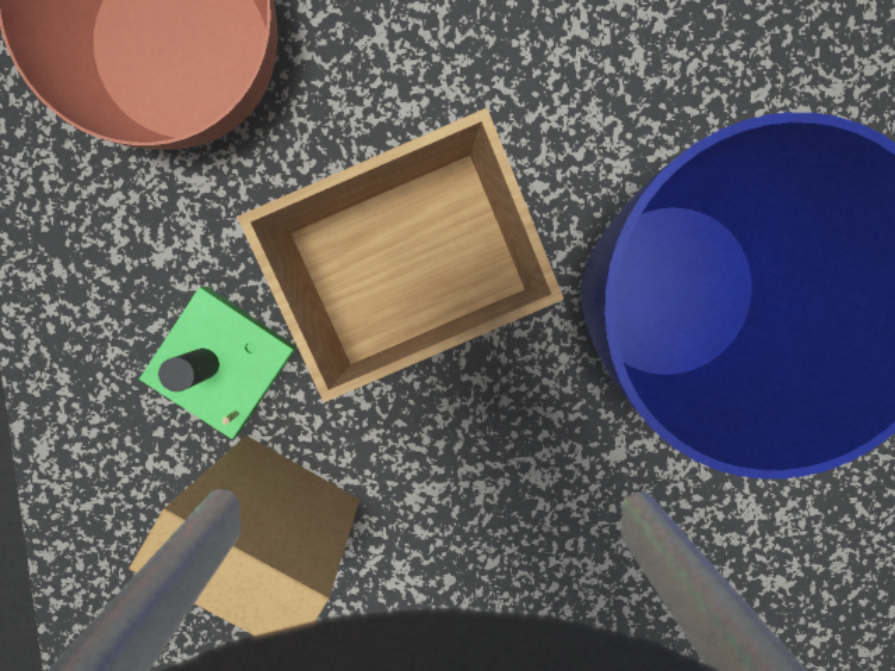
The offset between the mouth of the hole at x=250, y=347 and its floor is 4 mm.
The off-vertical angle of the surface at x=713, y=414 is 11 degrees.
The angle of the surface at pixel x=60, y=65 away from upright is 18 degrees.
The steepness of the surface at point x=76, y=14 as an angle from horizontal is 67 degrees.
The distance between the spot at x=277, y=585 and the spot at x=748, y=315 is 331 mm.
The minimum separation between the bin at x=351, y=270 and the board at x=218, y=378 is 23 mm.
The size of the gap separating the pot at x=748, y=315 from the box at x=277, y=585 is 170 mm.
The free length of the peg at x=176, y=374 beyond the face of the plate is 39 mm.
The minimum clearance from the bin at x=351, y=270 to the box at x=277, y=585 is 72 mm.
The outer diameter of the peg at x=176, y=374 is 20 mm.
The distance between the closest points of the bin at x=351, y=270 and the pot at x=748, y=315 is 14 mm.
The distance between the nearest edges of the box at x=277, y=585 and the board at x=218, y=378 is 5 mm.
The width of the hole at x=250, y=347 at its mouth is 7 mm.
